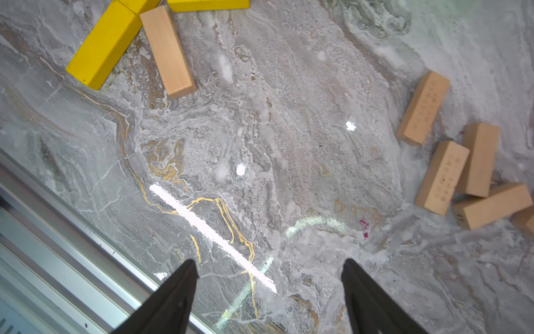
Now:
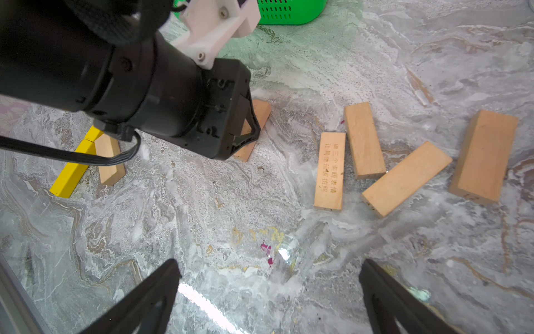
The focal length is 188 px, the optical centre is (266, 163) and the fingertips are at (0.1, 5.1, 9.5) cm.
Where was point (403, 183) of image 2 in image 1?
[495, 210]
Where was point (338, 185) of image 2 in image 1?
[448, 196]
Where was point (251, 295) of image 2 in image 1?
[345, 256]
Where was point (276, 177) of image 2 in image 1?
[386, 164]
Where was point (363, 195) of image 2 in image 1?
[463, 209]
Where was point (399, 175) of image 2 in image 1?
[494, 203]
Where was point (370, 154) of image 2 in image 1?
[482, 178]
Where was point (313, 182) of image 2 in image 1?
[420, 182]
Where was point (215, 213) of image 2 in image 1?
[318, 179]
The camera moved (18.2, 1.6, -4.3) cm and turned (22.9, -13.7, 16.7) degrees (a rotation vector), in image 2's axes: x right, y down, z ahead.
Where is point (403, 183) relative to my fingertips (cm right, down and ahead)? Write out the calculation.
Match in image 1: (495, 210)
Lens distortion: small
Corrected for the turn = (495, 210) rotated by (-22.9, 13.7, -16.7) degrees = (742, 218)
Parallax in x = 742 − 403 = 339 px
Pixels from centre = 742 − 266 = 476 px
Depth = (focal length × move right − pixels from centre × move ahead) ÷ parallax = (188 × 18.2 − 476 × (-4.3)) ÷ 339 = (3421.6 − (-2046.8)) ÷ 339 = 5468.4 ÷ 339 = 16.1 cm
Right of the camera = (x − centre x) × depth ÷ focal length = (403 − 266) × 16.1 ÷ 188 = 11.7 cm
Down from the camera = (y − centre y) × depth ÷ focal length = (183 − 163) × 16.1 ÷ 188 = 1.7 cm
Offset = (right, down, depth) − fingertips = (11.7, 1.7, 16.1) − (0.1, 5.1, 9.5) = (11.6, -3.4, 6.6) cm
If I closed now, would that point be between the fingertips? no
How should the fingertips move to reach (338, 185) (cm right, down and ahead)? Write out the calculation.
Match in image 1: (448, 196)
Lens distortion: small
Corrected for the turn = (448, 196) rotated by (-22.9, 13.7, -16.7) degrees = (617, 217)
Parallax in x = 617 − 338 = 279 px
Pixels from centre = 617 − 266 = 351 px
Depth = (focal length × move right − pixels from centre × move ahead) ÷ parallax = (188 × 18.2 − 351 × (-4.3)) ÷ 279 = (3421.6 − (-1509.3)) ÷ 279 = 4930.9 ÷ 279 = 17.7 cm
Right of the camera ≈ 6.8 cm
Down from the camera ≈ 1.9 cm
Offset = (right, down, depth) − fingertips = (6.8, 1.9, 17.7) − (0.1, 5.1, 9.5) = (6.7, -3.2, 8.2) cm
If I closed now, would that point be between the fingertips? no
